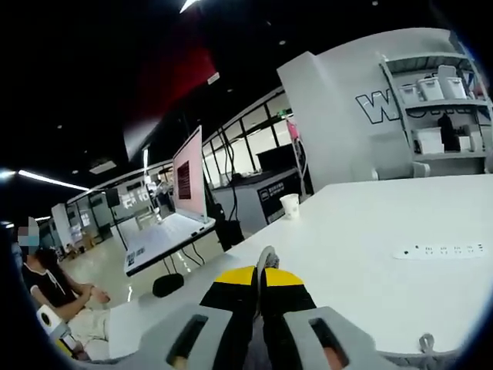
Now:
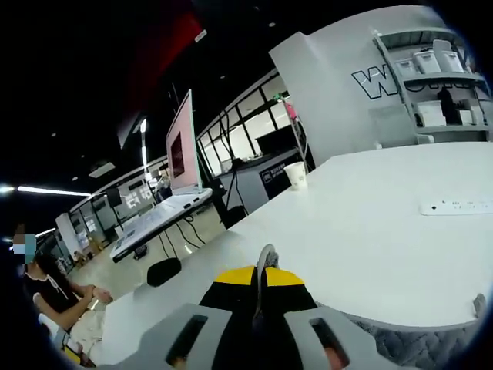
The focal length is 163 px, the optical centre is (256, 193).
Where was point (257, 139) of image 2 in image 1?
[258, 155]
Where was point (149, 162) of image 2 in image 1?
[149, 165]
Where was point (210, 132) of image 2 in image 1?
[212, 142]
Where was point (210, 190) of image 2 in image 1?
[214, 220]
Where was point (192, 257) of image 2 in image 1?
[193, 274]
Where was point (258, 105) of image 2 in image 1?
[261, 121]
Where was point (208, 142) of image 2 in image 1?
[209, 151]
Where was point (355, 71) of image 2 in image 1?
[359, 94]
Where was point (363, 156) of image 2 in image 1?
[356, 188]
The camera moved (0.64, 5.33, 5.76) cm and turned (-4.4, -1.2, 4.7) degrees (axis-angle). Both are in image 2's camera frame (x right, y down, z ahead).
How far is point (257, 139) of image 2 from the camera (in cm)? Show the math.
Same point in image 1: (258, 155)
Lens distortion: small
With the camera's turn undone = (258, 155) rotated by (4.4, 1.2, -4.7) degrees = (258, 141)
Parallax in y = 141 - 139 = 2 px, too small to triangulate
Estimated depth ~ 372.7 cm
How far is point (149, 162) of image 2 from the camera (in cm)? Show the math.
Same point in image 1: (149, 165)
Lens distortion: too large to triangulate
Estimated depth ~ 440.4 cm
